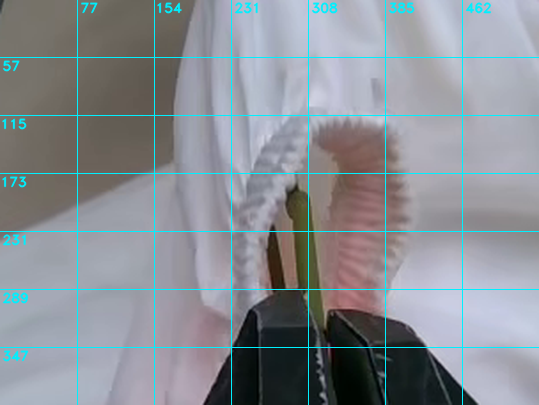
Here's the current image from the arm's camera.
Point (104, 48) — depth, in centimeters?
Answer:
30.8 cm
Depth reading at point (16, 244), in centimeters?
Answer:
26.7 cm
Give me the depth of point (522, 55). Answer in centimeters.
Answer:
27.2 cm
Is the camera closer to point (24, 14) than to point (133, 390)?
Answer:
nope
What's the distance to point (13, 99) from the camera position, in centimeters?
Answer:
28.9 cm
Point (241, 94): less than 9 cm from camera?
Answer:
nope
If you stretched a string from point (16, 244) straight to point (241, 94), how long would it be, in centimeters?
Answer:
16.3 cm
